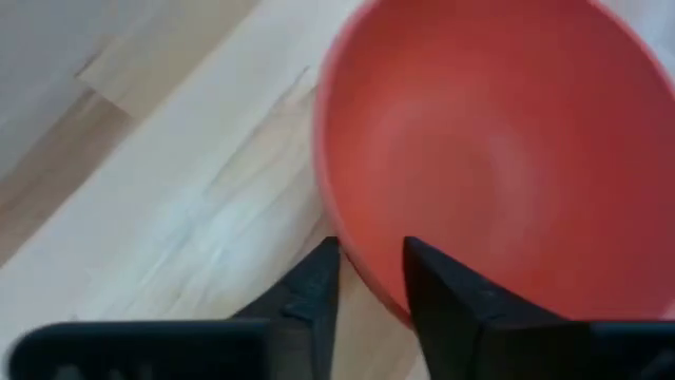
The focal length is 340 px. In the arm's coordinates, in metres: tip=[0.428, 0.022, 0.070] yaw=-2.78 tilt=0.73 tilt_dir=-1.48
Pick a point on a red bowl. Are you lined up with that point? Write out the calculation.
Red bowl: pixel (496, 119)
Spot straight below the gripper: (372, 253)
Error right in the image ≈ 0.081 m
Error up in the image ≈ 0.078 m
Image right, in the arm's axes = (cos(yaw), sin(yaw)) = (cos(-2.78), sin(-2.78)) = (-0.935, -0.354)
Image up, in the arm's axes = (-sin(yaw), cos(yaw)) = (0.354, -0.935)
Move = error right × image right + error up × image up = 0.081 × (-0.935, -0.354) + 0.078 × (0.354, -0.935) = (-0.048, -0.102) m
New position = tip + move = (0.428, 0.022) + (-0.048, -0.102) = (0.380, -0.080) m
Length of the move = √((-0.048)² + (-0.102)²) = 0.113 m
Lined up (within 0.02 m)? 0.113 ≥ 0.02, so no
